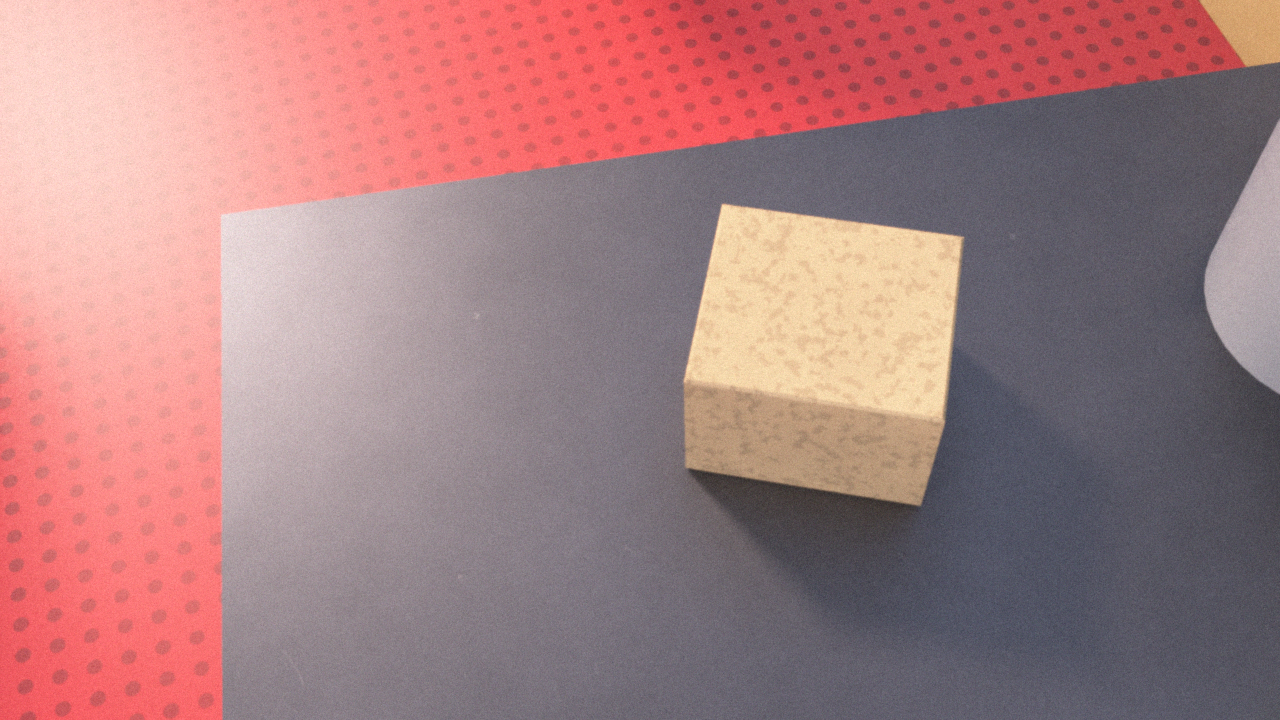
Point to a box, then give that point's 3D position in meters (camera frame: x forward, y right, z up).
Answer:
[822, 353], at (0.372, 0.047, 0.002)

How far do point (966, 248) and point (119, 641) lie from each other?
272mm

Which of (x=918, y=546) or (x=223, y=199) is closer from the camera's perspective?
(x=918, y=546)

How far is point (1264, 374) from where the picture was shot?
415 mm

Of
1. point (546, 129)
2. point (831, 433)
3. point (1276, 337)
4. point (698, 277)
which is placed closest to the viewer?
point (831, 433)

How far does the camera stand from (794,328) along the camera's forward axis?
37.6cm

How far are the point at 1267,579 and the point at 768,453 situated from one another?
137 mm

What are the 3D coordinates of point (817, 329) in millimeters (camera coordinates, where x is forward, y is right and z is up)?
(376, 46, 8)

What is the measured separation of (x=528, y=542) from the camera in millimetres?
400

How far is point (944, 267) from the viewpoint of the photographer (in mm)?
385

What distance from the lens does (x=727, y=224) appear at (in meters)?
0.395

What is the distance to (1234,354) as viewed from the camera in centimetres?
42.2

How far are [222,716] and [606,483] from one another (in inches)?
4.70

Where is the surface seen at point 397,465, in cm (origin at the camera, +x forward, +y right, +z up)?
(41.4, -6.9, -3.0)

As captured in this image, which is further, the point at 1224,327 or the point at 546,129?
the point at 546,129

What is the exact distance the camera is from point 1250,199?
1.310 ft

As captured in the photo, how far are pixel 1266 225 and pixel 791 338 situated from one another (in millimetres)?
133

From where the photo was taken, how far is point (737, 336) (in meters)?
0.376
